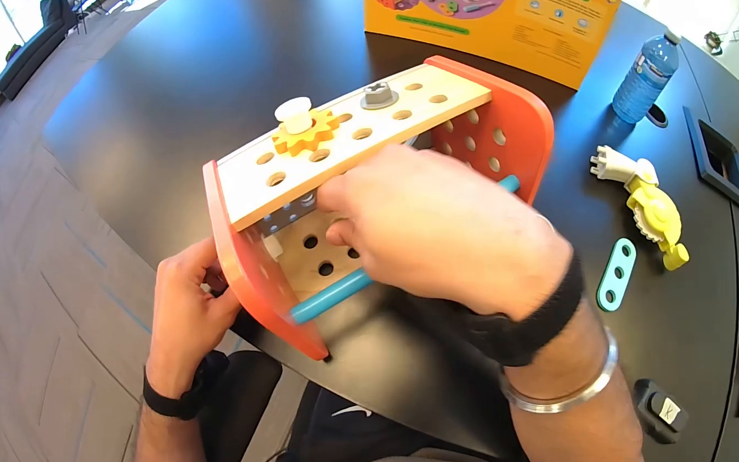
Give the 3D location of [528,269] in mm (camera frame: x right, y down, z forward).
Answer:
(68, 17, 133)

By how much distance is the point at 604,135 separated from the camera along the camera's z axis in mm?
442

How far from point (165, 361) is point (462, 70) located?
370mm

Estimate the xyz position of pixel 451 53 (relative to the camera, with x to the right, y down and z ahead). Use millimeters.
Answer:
(141, -314, 527)

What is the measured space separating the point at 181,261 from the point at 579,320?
0.952 feet

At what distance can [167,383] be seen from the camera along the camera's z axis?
240 mm

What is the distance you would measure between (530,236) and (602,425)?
5.86 inches

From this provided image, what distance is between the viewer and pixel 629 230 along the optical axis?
0.347 metres

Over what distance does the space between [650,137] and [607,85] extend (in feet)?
0.405

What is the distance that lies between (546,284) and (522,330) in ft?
0.078

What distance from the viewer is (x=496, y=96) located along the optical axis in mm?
244

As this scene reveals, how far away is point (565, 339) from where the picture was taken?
0.446 feet

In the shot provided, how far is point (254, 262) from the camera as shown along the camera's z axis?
0.227 m

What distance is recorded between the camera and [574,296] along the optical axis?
139mm

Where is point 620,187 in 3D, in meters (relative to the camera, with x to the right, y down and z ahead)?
(0.347, -0.060, 0.371)

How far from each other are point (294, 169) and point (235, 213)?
52 millimetres

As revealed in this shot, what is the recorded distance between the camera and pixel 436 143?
38.0 cm

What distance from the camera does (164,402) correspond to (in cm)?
23.8
